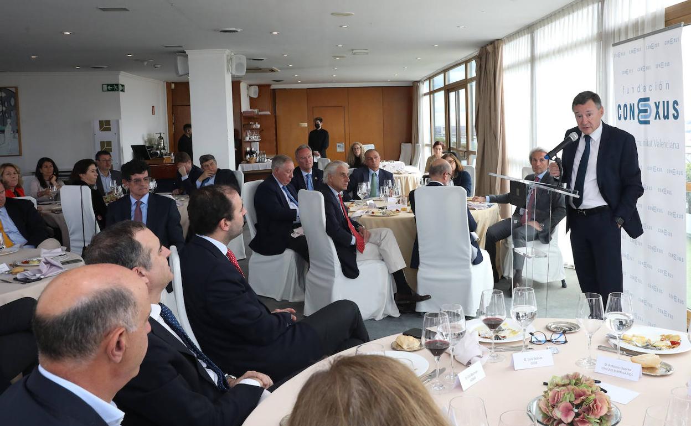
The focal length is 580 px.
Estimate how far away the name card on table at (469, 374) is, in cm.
165.4
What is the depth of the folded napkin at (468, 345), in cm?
180.3
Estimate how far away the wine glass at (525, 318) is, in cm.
180.7
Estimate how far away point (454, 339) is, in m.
1.701
